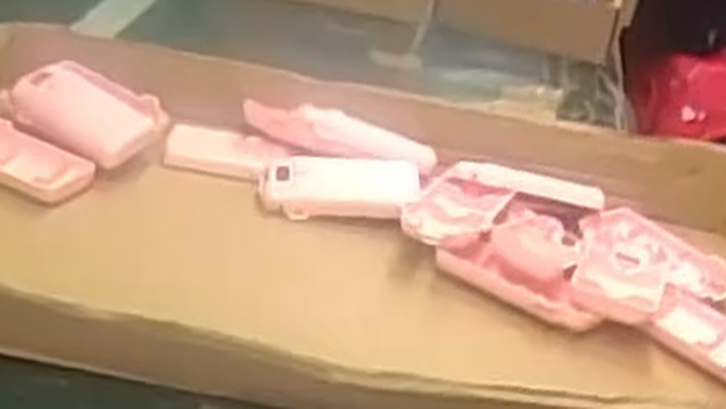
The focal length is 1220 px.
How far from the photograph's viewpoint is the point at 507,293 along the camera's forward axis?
2.175 ft

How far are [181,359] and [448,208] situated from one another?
0.807 ft

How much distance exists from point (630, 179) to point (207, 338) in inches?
15.22

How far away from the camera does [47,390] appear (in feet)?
1.736

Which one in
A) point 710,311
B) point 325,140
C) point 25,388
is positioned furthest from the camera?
point 325,140

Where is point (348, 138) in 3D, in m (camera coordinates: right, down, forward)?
(-0.009, -0.041, 0.768)

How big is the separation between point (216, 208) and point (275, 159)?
0.161ft

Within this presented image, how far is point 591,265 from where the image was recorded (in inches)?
26.66

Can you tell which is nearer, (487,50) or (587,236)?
(587,236)

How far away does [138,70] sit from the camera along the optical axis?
0.792 metres

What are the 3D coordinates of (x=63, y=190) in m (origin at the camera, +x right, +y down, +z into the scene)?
(-0.168, -0.008, 0.679)

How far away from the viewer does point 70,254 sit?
652mm

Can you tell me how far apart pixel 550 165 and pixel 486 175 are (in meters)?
0.079

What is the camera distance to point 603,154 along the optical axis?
0.801 metres

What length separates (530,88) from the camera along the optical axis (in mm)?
1017

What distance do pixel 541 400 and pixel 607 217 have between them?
26.0 cm

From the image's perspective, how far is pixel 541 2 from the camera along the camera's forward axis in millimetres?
1168

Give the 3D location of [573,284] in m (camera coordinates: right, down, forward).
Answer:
(0.111, 0.042, 0.652)

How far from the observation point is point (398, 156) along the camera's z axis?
0.761 m

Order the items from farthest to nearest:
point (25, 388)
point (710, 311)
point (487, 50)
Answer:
point (487, 50), point (710, 311), point (25, 388)

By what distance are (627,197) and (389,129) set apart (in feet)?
0.531

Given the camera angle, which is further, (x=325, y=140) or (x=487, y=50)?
(x=487, y=50)
